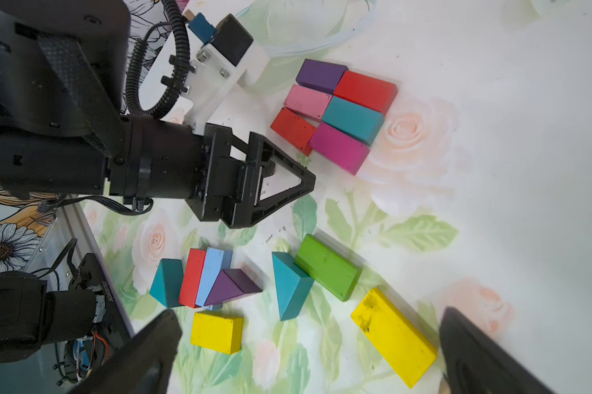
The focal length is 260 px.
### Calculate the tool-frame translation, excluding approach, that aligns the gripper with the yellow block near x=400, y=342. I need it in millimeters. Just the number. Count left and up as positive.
(-68, -109)

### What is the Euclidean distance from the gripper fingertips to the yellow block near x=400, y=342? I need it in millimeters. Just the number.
142

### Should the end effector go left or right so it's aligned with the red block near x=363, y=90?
right

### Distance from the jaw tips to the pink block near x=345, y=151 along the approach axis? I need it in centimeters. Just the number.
18.5

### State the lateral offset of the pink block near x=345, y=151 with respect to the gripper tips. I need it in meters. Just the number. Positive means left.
-0.035

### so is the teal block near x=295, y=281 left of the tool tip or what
yes

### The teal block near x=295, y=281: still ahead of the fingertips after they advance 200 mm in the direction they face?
no

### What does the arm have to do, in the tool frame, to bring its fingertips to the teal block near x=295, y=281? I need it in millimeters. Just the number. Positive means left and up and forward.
(13, -102, 106)

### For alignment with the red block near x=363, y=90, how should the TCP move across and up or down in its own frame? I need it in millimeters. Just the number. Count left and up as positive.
(-56, 33)

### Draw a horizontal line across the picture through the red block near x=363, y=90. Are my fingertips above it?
no

